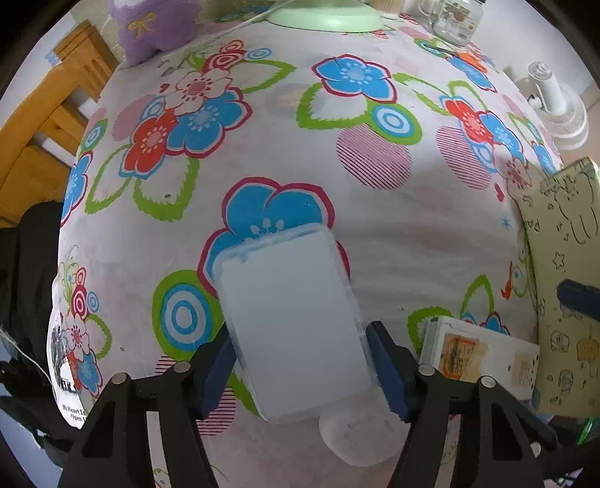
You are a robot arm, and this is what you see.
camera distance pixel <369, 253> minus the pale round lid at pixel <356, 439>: 0.036 m
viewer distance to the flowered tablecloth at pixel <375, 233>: 0.131 m
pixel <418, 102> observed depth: 0.152 m
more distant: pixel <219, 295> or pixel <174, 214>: pixel <174, 214>
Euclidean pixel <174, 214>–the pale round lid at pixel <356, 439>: 0.173 m
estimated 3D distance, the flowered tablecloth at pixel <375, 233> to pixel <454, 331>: 0.074 m
